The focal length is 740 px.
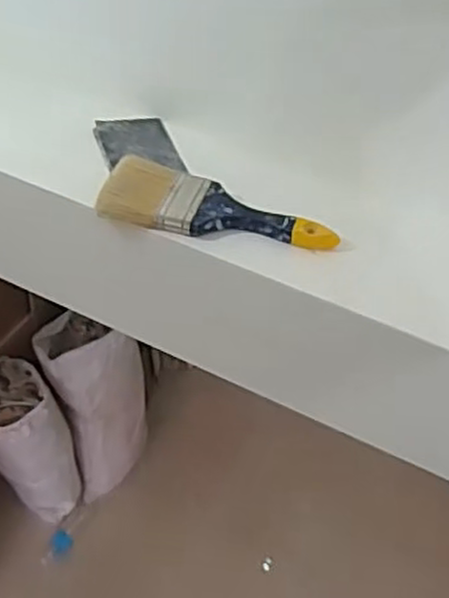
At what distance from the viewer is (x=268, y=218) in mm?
701

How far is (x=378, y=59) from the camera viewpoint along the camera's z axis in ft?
2.44

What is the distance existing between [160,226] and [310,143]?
188 mm

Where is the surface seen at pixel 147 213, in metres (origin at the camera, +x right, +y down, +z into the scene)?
(-0.073, -0.083, 0.712)

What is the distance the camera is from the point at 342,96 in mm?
760

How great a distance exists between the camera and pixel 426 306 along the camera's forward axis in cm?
66.7

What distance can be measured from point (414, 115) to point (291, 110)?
13.2 cm

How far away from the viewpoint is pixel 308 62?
77.3cm

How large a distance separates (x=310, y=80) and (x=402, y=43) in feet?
0.33

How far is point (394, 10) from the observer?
2.410ft

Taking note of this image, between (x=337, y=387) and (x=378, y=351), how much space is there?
0.191 feet

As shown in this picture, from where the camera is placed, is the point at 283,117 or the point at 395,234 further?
the point at 283,117

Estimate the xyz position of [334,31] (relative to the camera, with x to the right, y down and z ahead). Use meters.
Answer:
(0.116, -0.281, 0.766)

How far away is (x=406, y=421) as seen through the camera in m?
0.73

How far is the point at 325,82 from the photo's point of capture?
2.513ft

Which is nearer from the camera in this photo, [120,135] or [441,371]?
[441,371]

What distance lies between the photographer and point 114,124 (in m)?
0.82

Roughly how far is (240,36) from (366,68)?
0.14 meters

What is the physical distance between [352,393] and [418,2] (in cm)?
39.7

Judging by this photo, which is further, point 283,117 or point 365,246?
point 283,117

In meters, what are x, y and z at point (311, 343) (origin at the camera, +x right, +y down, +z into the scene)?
(0.090, 0.046, 0.762)
